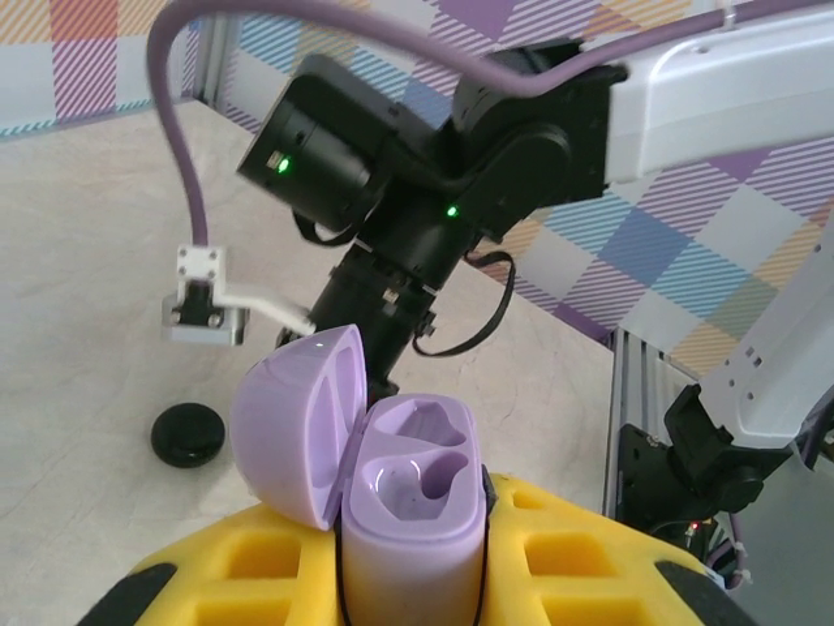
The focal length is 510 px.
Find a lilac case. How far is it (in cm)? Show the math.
Position in the image: (398, 463)
Edge pixels: (282, 348), (476, 600)
Size in the image = sqrt((476 - 282)**2 + (600 - 348)**2) = 318 px
Real size ~ 4.6 cm
Depth = focal length * real size / size in the image = 510 * 4.6 / 318 = 7.4 cm
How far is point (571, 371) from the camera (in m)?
0.63
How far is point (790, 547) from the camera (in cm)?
55.4
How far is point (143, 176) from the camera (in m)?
0.57
